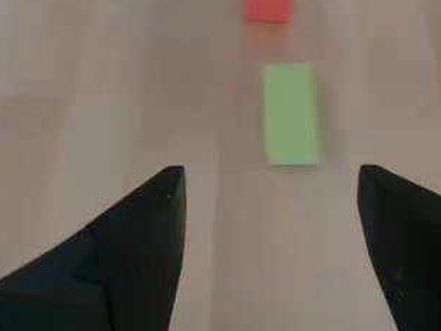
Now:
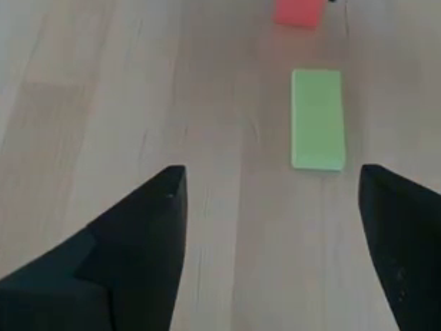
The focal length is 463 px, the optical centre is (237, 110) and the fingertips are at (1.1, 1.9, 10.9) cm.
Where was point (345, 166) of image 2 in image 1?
[320, 160]
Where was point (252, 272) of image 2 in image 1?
[234, 273]
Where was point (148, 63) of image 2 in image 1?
[120, 72]
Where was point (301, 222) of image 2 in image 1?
[280, 220]
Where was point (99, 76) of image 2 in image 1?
[73, 88]
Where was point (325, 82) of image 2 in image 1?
[297, 76]
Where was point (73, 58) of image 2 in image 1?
[47, 71]
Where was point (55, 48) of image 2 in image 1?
[28, 62]
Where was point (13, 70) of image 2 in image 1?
out of view
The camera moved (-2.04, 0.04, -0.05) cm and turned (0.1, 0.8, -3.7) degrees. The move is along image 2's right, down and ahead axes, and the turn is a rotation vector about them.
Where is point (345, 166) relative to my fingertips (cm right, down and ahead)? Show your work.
In image 1: (320, 160)
Lens distortion: small
Without the rotation = (320, 160) rotated by (-0.1, -0.8, 3.7) degrees = (310, 166)
Disparity in x = 310 - 345 = -35 px
Pixels from centre = 310 - 237 = 73 px
Depth = (focal length * move right - pixels from centre * move ahead) / disparity = (463 * (-2.04) - 73 * (-0.05)) / (-35) = (-944.52 - (-3.65)) / (-35) = -940.87 / (-35) = 26.9 cm
Right of the camera = (x - centre x) * depth / focal length = (345 - 237) * 26.9 / 463 = 6.3 cm
Down from the camera = (y - centre y) * depth / focal length = (166 - 110) * 26.9 / 463 = 3.3 cm
From the fingertips = (right, down, depth) - fingertips = (6.3, 3.3, 26.9) - (1.1, 1.9, 10.9) = (5.2, 1.4, 16.0) cm
Between the fingers? no
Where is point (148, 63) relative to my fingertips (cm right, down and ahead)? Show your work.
In image 1: (120, 72)
Lens distortion: small
Without the rotation = (120, 72) rotated by (-0.1, -0.8, 3.7) degrees = (116, 65)
Disparity in x = 116 - 148 = -32 px
Pixels from centre = 116 - 237 = -121 px
Depth = (focal length * move right - pixels from centre * move ahead) / disparity = (463 * (-2.04) - (-121) * (-0.05)) / (-32) = (-944.52 - 6.05) / (-32) = -950.57 / (-32) = 29.7 cm
Right of the camera = (x - centre x) * depth / focal length = (148 - 237) * 29.7 / 463 = -5.7 cm
Down from the camera = (y - centre y) * depth / focal length = (63 - 110) * 29.7 / 463 = -3.0 cm
From the fingertips = (right, down, depth) - fingertips = (-5.7, -3.0, 29.7) - (1.1, 1.9, 10.9) = (-6.8, -4.9, 18.8) cm
Between the fingers? no
